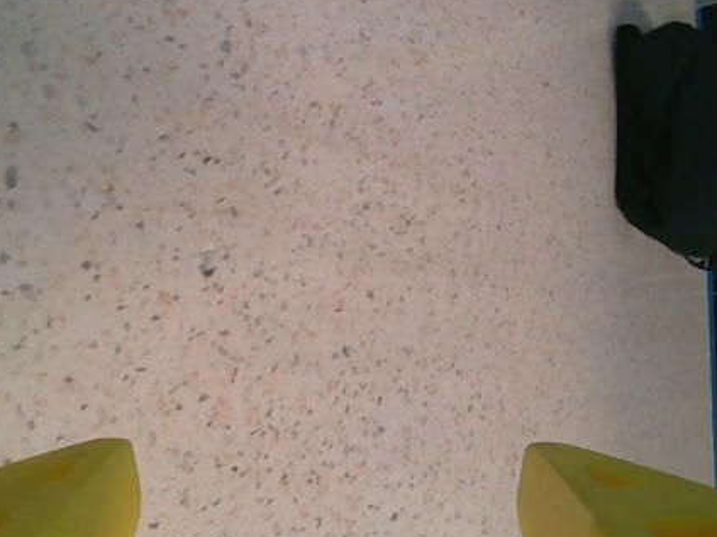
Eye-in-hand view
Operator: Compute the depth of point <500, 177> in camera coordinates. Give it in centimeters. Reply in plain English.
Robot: The camera is separated from point <500, 177> by 35.5 cm.
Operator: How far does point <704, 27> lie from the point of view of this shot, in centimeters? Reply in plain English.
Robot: From the viewpoint of this photo, point <704, 27> is 78.9 cm away.
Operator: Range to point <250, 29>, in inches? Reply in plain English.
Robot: The camera sees point <250, 29> at a depth of 8.6 in.
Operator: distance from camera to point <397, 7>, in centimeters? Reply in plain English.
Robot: The camera is separated from point <397, 7> by 28.6 cm.
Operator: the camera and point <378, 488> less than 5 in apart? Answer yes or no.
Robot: no
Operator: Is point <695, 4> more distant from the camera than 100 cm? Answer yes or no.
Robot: no
